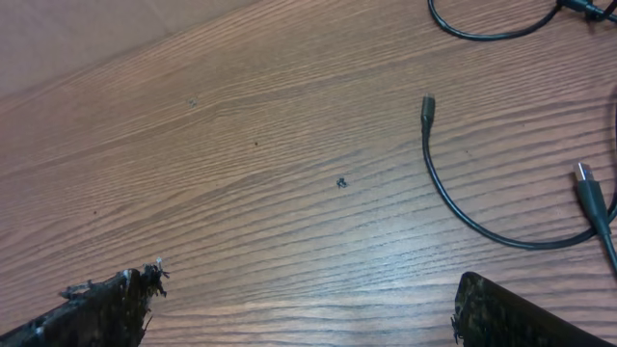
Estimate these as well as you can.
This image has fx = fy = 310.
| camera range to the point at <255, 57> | 382 millimeters |
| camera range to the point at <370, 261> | 250 millimeters |
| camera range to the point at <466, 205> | 245 millimeters |
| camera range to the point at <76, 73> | 491 millimeters |
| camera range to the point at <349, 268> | 253 millimeters |
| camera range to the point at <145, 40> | 461 millimeters |
